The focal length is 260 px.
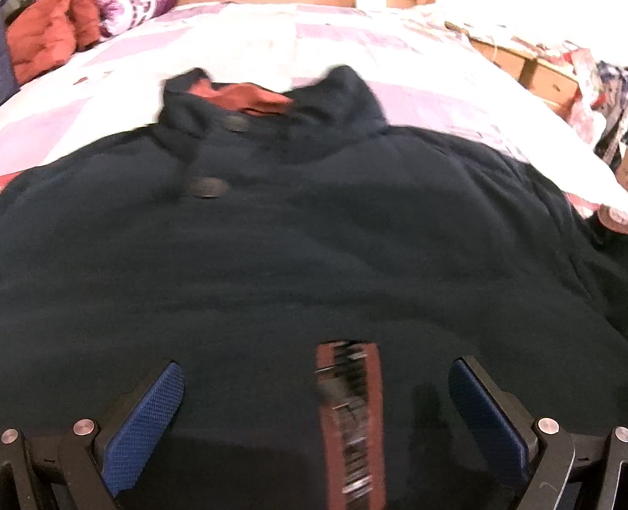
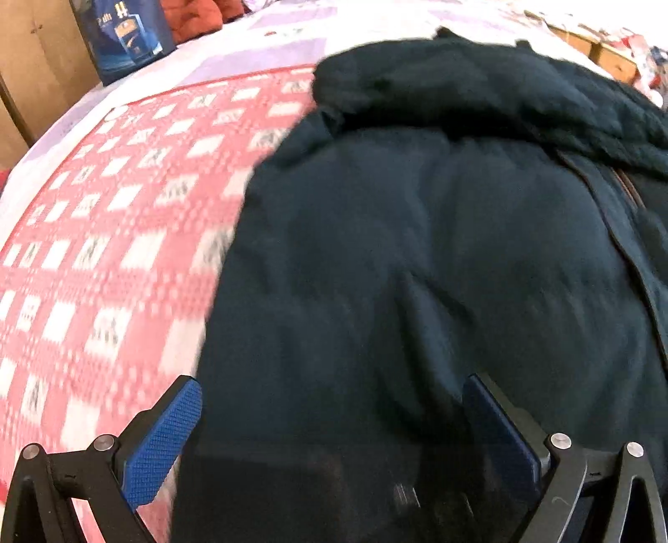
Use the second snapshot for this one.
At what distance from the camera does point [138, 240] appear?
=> 17.7 centimetres
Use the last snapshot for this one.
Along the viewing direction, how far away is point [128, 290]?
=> 15.4 centimetres
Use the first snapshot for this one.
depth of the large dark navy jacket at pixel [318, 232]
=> 16.8 centimetres
